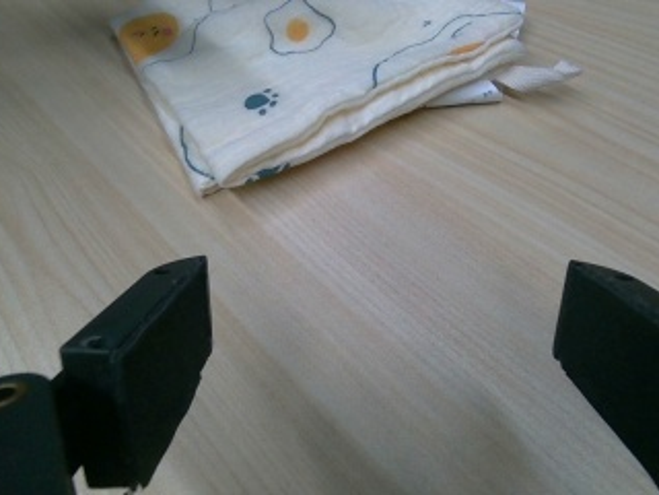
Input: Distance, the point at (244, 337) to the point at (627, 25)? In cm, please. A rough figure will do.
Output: Just about 23 centimetres.
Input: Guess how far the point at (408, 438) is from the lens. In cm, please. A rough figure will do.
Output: Depth: 12 centimetres.
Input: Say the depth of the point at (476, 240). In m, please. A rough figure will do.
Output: Approximately 0.15 metres.
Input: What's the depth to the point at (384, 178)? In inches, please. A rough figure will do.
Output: Its depth is about 7 inches.
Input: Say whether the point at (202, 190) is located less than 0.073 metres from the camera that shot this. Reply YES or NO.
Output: NO
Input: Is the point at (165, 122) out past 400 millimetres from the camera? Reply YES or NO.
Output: NO
